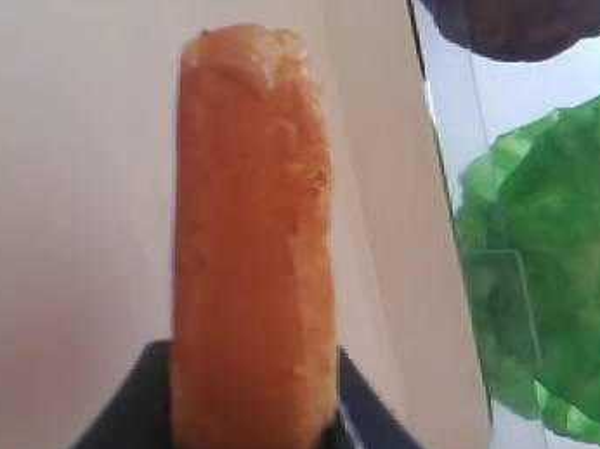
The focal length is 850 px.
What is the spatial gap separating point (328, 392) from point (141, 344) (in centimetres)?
10.5

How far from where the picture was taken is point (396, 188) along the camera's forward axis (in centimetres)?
24.1

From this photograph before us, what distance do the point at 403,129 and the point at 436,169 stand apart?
0.046ft

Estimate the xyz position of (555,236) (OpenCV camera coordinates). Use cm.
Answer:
(7.7, 0.3, 26.6)

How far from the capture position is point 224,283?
8.4 centimetres

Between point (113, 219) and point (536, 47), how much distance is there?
0.124 meters

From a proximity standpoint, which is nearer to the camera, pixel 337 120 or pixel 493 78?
pixel 337 120

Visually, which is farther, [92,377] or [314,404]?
[92,377]

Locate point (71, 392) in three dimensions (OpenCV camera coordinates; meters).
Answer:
(-0.047, 0.035, 0.175)

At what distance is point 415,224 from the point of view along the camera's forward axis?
24.2cm

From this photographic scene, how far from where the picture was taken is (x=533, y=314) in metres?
0.277

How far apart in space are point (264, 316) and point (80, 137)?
4.16 inches

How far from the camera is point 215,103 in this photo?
8.3 cm

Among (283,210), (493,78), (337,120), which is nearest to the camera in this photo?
(283,210)

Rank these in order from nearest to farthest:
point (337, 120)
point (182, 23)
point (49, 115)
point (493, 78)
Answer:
point (49, 115)
point (182, 23)
point (337, 120)
point (493, 78)

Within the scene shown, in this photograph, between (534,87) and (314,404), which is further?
(534,87)

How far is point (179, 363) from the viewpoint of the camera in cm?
8.6

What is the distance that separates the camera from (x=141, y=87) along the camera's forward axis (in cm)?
18.8

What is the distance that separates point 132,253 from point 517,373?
0.458 feet

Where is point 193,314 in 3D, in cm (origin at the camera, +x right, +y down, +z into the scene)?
(-1.1, 0.9, 8.5)

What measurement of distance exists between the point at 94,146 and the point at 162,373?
87 mm

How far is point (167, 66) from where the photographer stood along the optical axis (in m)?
0.194

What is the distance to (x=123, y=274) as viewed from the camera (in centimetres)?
18.5
